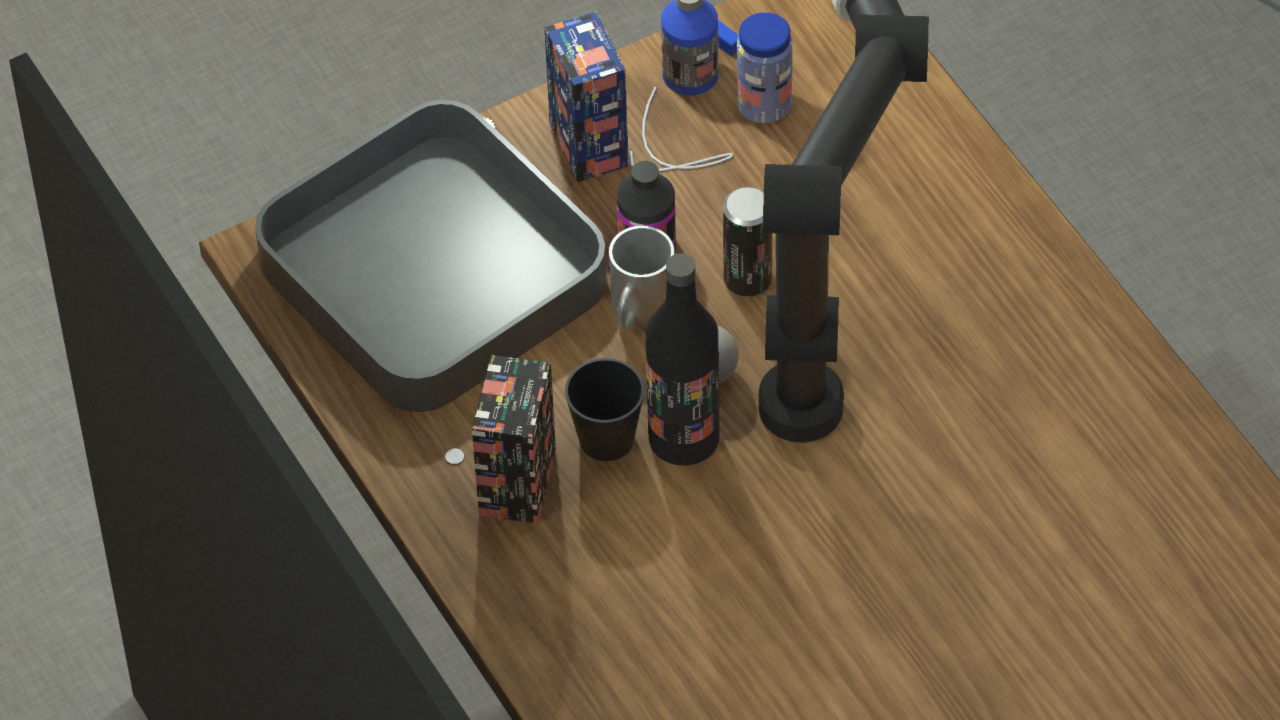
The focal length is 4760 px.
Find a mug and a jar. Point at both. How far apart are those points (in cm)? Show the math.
Mug: at (638, 274), depth ~ 519.8 cm
Jar: at (764, 68), depth ~ 524.7 cm
Gap across the image ~ 26.7 cm
Depth gap = 524.7 - 519.8 = 4.9 cm
Straight-line distance = sqrt(gap across the image**2 + depth gap**2) = sqrt(26.7**2 + 4.9**2) = 27.1 cm
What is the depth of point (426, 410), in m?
5.104
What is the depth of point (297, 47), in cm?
647.0
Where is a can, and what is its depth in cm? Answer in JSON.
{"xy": [746, 243], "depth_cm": 510.6}
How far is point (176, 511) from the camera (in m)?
5.112
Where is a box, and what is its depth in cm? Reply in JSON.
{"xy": [587, 96], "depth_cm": 517.4}
